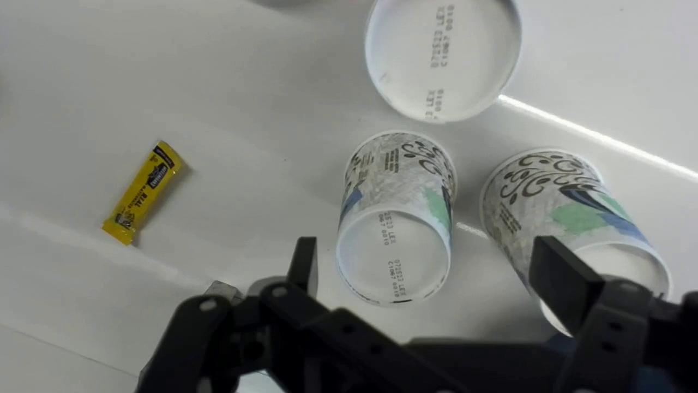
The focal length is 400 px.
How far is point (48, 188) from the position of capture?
0.36 metres

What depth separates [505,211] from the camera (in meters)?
0.26

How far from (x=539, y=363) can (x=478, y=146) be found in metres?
0.22

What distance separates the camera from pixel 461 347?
0.09 metres

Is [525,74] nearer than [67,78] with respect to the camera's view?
Yes

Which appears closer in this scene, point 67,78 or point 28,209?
point 67,78

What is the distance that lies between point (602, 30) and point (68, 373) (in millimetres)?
582

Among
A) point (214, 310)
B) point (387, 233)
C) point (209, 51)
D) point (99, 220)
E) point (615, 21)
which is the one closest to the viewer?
point (214, 310)

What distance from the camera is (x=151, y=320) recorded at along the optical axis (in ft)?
1.33

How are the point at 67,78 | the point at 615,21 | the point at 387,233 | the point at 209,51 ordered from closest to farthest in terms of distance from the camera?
1. the point at 387,233
2. the point at 615,21
3. the point at 209,51
4. the point at 67,78

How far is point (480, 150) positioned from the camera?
0.29 m

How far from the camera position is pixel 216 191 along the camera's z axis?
33.6 centimetres

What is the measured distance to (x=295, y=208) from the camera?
0.33 m

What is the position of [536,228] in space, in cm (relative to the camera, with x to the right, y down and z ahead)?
(10.2, 1.6, 22.0)

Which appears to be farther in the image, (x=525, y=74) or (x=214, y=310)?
(x=525, y=74)

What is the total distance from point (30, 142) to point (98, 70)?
101 millimetres

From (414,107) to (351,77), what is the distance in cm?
12.6

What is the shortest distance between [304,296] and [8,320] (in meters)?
0.50

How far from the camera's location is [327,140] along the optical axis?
30.5cm

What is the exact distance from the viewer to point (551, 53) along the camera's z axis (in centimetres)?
26.1

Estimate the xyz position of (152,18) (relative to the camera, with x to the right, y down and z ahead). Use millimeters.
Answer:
(-144, -130, 289)

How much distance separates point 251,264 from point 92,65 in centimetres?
20.2

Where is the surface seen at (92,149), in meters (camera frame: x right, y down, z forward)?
(-0.219, -0.042, 0.338)
